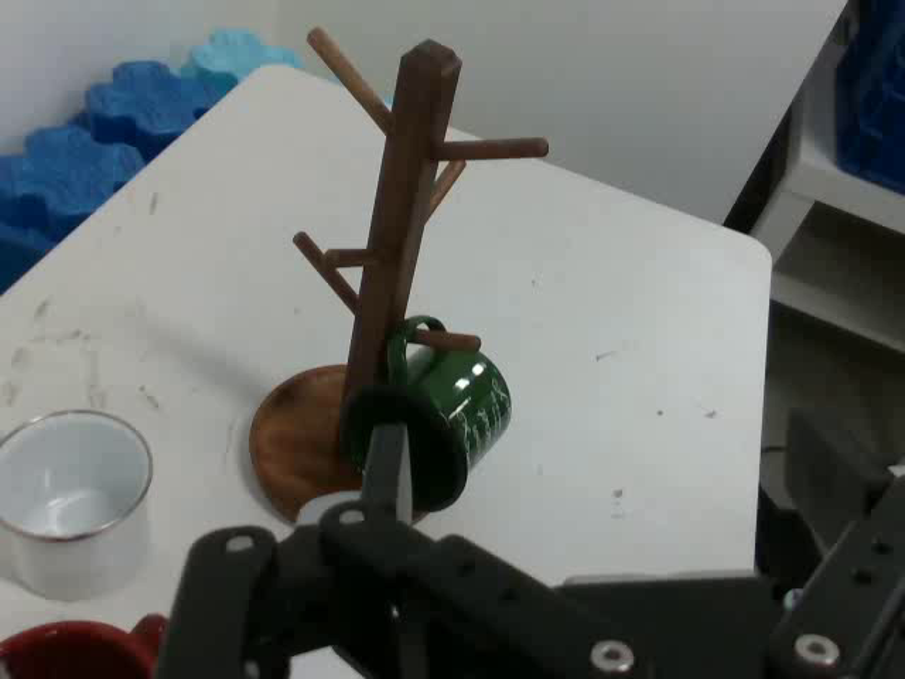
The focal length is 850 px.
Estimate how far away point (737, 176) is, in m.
1.283
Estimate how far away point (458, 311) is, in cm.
74.7
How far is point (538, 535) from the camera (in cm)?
60.5
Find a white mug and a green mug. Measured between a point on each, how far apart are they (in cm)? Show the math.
White mug: pixel (74, 466), depth ~ 52.4 cm
Green mug: pixel (450, 396), depth ~ 50.2 cm
Difference in the image plane ~ 23.2 cm
Depth difference = 52.4 - 50.2 = 2.2 cm
Total distance = sqrt(difference in the image plane**2 + depth difference**2) = sqrt(23.2**2 + 2.2**2) = 23.3 cm
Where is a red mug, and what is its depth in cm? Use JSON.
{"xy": [74, 650], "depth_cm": 41.5}
